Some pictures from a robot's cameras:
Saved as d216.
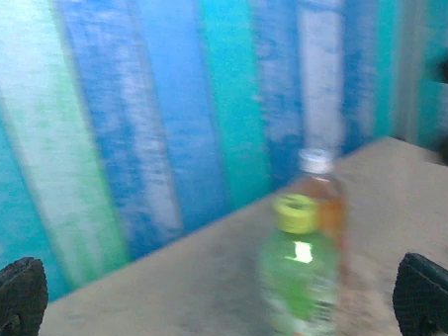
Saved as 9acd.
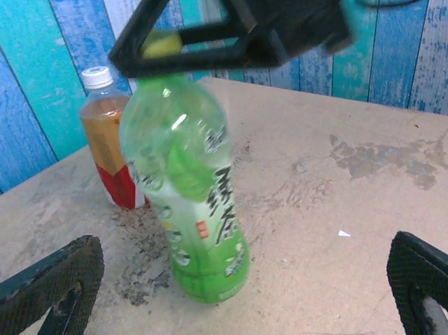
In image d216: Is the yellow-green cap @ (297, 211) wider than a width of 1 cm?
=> yep
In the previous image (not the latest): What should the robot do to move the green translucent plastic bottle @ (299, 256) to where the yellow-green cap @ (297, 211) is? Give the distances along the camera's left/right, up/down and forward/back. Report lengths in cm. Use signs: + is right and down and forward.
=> (-0.3, -3.7, -0.7)
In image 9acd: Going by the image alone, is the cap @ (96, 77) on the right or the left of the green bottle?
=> left
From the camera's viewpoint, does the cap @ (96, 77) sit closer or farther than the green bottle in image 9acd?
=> farther
